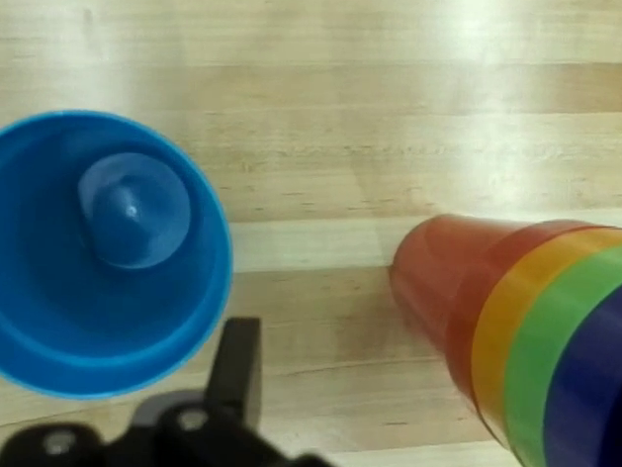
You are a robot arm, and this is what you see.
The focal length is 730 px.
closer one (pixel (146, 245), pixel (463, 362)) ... pixel (463, 362)
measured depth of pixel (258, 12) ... 36 centimeters
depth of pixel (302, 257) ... 38 centimeters
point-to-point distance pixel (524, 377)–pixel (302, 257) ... 20 centimeters
